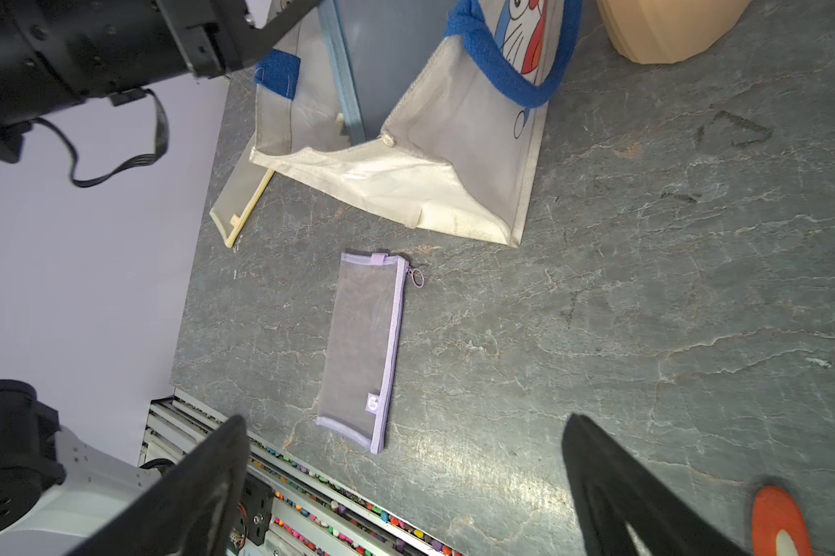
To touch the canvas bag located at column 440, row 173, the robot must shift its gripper 24 millimeters to the right, 21 millimeters up and 179 millimeters forward.
